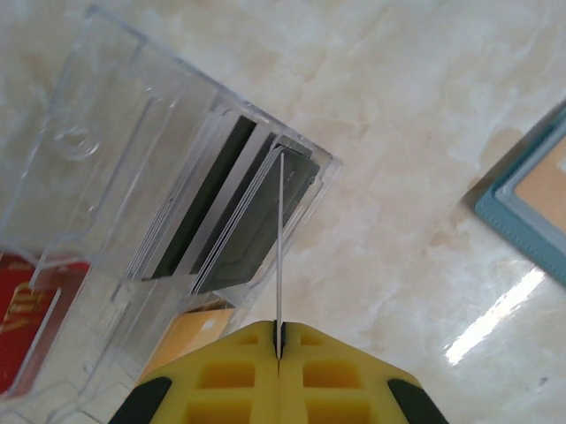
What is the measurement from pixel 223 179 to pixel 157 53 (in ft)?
0.39

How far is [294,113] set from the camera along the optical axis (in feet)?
0.68

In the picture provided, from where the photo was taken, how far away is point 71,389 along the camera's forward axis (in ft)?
0.88

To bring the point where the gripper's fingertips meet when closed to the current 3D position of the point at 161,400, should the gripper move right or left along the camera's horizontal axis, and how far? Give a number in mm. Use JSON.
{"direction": "left", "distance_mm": 20}

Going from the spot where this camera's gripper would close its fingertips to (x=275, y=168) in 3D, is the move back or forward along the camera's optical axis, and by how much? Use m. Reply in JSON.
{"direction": "forward", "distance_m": 0.074}

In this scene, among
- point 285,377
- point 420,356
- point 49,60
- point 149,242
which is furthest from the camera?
point 49,60

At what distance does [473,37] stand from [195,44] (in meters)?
0.16

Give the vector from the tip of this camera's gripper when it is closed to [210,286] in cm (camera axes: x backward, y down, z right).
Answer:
(-9.1, 0.4, -3.6)

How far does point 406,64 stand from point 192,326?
189mm

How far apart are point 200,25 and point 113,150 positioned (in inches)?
3.90

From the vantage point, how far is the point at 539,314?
0.20 meters

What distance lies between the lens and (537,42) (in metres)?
0.18

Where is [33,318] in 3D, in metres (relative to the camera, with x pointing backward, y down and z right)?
(-0.162, 0.049, -0.115)

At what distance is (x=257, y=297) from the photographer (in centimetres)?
22.7

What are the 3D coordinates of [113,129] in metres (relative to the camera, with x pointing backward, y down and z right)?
(-0.231, -0.057, -0.109)

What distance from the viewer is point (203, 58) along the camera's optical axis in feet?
0.70

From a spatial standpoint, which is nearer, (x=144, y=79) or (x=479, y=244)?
(x=479, y=244)

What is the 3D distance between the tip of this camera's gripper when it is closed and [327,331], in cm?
13.7

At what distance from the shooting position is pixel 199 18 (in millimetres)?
210

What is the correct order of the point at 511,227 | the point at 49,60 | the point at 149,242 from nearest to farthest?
the point at 149,242 → the point at 511,227 → the point at 49,60

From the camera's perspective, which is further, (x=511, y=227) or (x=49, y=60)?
(x=49, y=60)

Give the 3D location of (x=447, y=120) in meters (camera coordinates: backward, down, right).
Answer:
(-0.191, -0.052, 0.094)

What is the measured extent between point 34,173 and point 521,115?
31.3 centimetres

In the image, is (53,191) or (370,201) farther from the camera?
(53,191)

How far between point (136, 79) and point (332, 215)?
15.3 cm

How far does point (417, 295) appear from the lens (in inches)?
8.14

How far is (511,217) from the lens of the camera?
18.3 cm
